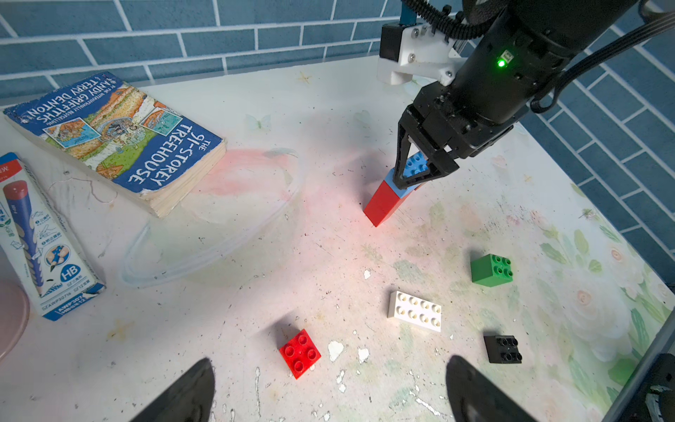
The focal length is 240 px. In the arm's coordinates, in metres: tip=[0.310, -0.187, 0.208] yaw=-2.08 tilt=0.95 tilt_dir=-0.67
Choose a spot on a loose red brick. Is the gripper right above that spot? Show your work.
Loose red brick: at (300, 352)
Going straight down, the gripper lands at: (293, 355)
Error right in the image ≈ 0.007 m
Error up in the image ≈ 0.003 m
Image right, in the arm's axes = (cos(yaw), sin(yaw)) = (cos(-2.08), sin(-2.08)) = (-0.487, -0.873)
Image up, in the arm's axes = (-sin(yaw), cos(yaw)) = (0.873, -0.487)
Move = error right · image right + error up · image up = 0.007 · (-0.487, -0.873) + 0.003 · (0.873, -0.487) = (-0.001, -0.008) m
Target = tip + move = (0.310, -0.187) + (-0.001, -0.008) = (0.309, -0.195) m
Distance to move = √((-0.001)² + (-0.008)²) = 0.008 m
Lined up (within 0.02 m)? 0.008 < 0.02, so yes
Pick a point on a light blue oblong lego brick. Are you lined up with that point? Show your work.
Light blue oblong lego brick: at (414, 166)
Going straight down, the gripper lands at: (293, 355)
Error right in the image ≈ 0.107 m
Error up in the image ≈ 0.167 m
Image right, in the arm's axes = (cos(yaw), sin(yaw)) = (cos(-2.08), sin(-2.08)) = (-0.487, -0.873)
Image up, in the arm's axes = (-sin(yaw), cos(yaw)) = (0.873, -0.487)
Move = error right · image right + error up · image up = 0.107 · (-0.487, -0.873) + 0.167 · (0.873, -0.487) = (0.094, -0.175) m
Target = tip + move = (0.310, -0.187) + (0.094, -0.175) = (0.404, -0.362) m
Distance to move = √(0.094² + (-0.175)²) = 0.199 m
Lined up (within 0.02 m)? 0.199 ≥ 0.02, so no
